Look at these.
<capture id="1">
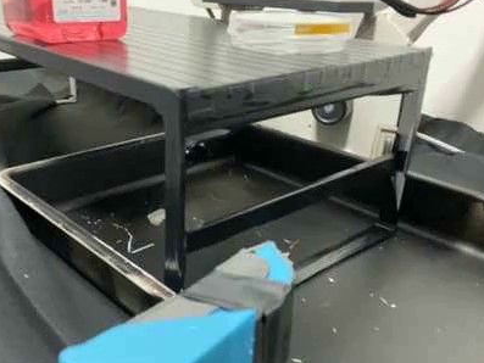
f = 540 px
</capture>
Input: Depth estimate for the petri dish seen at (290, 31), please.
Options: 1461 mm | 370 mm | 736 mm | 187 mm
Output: 370 mm
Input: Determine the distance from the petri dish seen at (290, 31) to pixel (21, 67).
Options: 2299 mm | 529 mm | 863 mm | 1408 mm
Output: 529 mm
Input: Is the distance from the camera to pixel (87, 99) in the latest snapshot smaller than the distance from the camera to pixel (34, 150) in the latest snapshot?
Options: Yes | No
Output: No
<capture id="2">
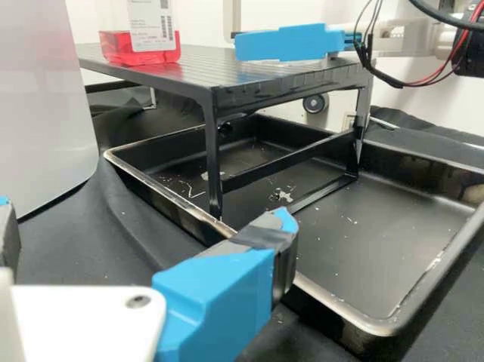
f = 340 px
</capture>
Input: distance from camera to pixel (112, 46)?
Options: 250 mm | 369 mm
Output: 369 mm
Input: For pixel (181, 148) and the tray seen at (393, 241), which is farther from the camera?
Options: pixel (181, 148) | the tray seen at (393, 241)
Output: pixel (181, 148)
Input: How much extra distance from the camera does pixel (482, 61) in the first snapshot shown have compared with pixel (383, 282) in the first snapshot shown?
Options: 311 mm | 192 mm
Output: 311 mm
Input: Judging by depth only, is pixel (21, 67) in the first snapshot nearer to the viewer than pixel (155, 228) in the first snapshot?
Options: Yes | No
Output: No
